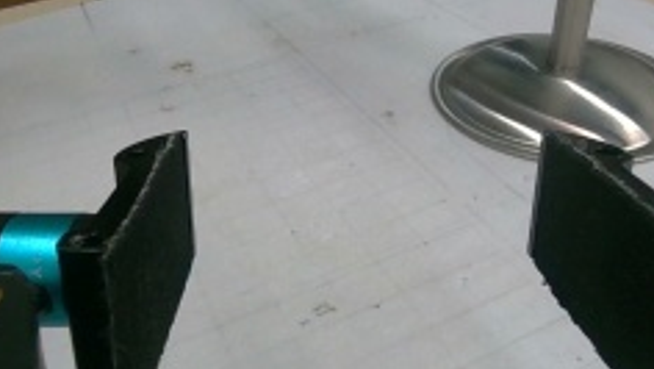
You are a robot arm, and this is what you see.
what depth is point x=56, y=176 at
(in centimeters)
~32.2cm
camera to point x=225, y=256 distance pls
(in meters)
~0.266m
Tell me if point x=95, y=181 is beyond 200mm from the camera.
Yes
